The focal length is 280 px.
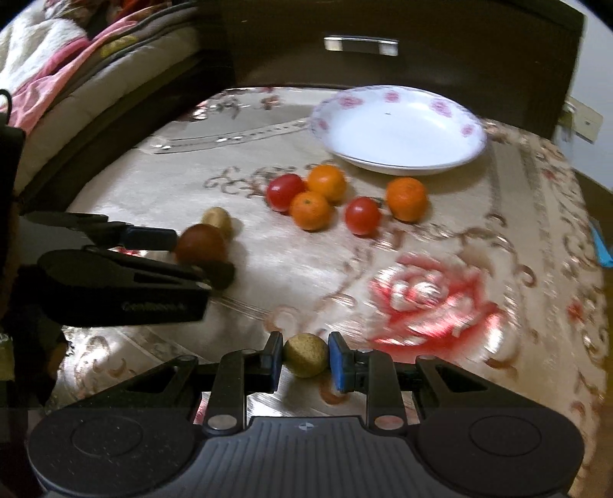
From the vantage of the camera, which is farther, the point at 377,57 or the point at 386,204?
the point at 377,57

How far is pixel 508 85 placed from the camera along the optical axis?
0.733ft

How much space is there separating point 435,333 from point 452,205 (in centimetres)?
11.8

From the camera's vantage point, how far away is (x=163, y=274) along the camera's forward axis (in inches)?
4.84

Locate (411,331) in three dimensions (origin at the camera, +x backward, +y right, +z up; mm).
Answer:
(-166, 64, -38)

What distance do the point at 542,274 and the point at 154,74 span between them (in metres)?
0.551

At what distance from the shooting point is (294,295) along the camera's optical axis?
7.59 inches

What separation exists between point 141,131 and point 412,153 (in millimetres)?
379

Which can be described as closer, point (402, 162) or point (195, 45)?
point (402, 162)

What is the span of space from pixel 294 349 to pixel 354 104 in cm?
29.6

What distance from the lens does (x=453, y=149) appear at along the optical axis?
0.243 meters

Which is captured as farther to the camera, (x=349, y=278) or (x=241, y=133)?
(x=241, y=133)

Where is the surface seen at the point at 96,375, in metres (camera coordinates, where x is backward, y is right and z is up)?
(-0.169, -0.169, -0.084)

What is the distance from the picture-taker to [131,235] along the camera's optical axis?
190mm

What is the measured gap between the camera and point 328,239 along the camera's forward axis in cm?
21.6

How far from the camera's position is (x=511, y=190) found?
0.217 m

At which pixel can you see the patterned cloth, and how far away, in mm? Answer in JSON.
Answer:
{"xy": [441, 268], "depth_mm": 187}

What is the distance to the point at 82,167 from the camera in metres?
0.271

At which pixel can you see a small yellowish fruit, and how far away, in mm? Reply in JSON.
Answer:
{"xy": [306, 355], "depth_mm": 131}
